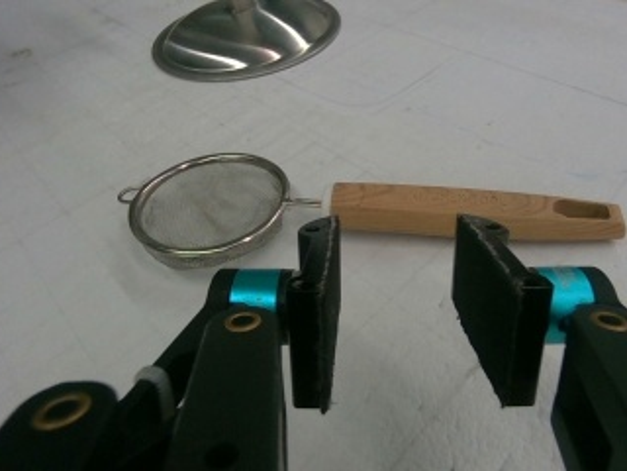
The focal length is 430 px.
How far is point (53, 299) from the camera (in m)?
0.182
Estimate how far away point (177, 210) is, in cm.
21.1
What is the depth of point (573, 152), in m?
0.213
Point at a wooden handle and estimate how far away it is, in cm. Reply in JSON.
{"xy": [373, 207], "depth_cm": 17.5}
